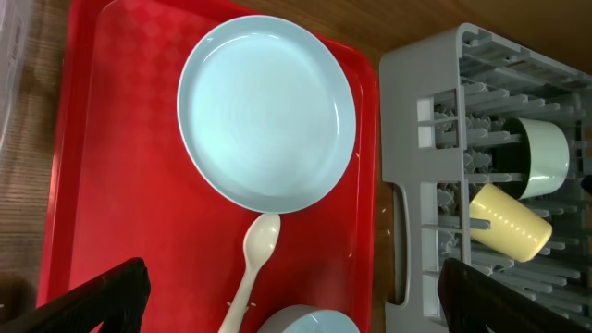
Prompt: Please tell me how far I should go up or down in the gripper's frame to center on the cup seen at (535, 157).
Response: 79 millimeters down

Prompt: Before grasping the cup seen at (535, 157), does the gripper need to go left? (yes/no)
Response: No

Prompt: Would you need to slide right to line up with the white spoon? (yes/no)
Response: No

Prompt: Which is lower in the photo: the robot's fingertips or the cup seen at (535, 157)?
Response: The robot's fingertips

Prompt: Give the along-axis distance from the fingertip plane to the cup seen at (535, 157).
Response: 265 millimeters

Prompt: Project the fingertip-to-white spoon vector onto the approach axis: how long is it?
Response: 152 millimeters

